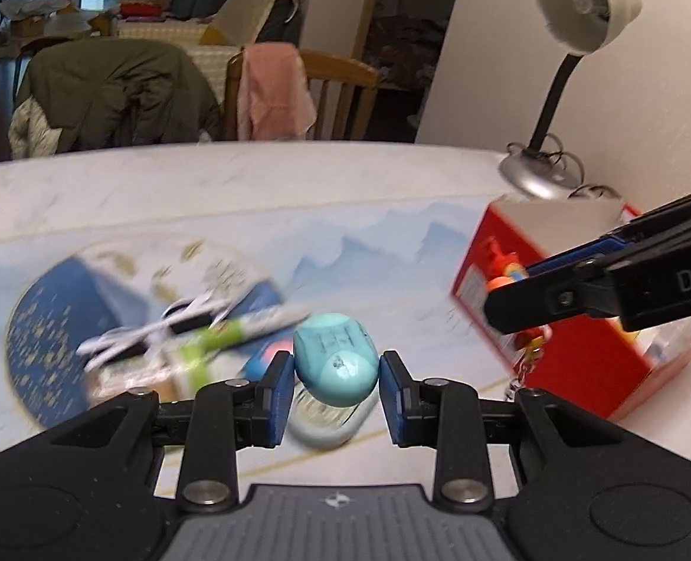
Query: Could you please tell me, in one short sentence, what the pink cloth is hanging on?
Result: The pink cloth is hanging on the back of a wooden chair.
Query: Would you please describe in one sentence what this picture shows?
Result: A black gripper holds a small teal object above a table with a patterned cover, with assorted small items, a red box and a lamp on the table and chairs in the background.
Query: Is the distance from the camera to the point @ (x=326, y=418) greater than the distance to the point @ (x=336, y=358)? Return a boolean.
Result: True
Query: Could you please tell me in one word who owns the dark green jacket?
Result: Unknown
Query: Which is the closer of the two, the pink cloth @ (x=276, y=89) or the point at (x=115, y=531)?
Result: The point at (x=115, y=531)
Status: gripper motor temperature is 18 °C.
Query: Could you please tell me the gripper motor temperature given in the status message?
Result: It is 18 °C.
